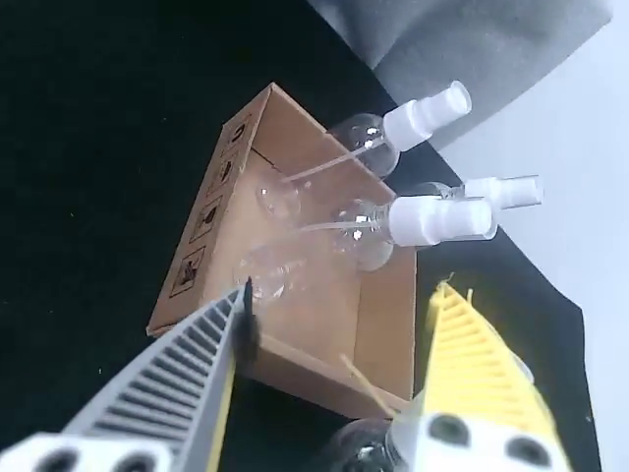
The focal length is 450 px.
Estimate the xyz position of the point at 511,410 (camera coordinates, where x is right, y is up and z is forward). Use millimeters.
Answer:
(38, -34, 83)

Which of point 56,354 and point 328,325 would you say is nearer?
point 56,354

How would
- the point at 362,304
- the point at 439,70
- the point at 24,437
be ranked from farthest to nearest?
the point at 439,70
the point at 362,304
the point at 24,437

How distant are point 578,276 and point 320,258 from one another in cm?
54.6

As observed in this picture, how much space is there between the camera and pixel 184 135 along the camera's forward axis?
28.2 cm

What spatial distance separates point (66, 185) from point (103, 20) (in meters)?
0.114

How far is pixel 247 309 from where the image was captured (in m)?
0.124

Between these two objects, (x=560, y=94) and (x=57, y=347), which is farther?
(x=560, y=94)

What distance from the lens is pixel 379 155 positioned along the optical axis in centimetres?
25.9

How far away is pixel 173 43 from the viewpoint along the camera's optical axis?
0.990ft

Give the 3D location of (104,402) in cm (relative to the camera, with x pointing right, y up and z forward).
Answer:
(-3.6, -3.1, 8.1)

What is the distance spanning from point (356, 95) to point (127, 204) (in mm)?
287

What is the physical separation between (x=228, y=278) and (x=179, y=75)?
139 mm

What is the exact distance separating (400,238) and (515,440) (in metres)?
0.133

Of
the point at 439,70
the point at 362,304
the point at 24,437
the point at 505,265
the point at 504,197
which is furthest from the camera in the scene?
the point at 505,265

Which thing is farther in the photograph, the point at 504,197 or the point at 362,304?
the point at 362,304

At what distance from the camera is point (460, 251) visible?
49.6 cm

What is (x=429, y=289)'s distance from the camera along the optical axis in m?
0.423

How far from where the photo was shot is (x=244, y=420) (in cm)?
24.4

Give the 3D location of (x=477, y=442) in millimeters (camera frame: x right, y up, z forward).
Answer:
(29, -35, 74)

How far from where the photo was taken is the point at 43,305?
19.5cm

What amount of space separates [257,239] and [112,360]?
119 mm

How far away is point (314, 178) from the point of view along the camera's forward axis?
0.316 metres
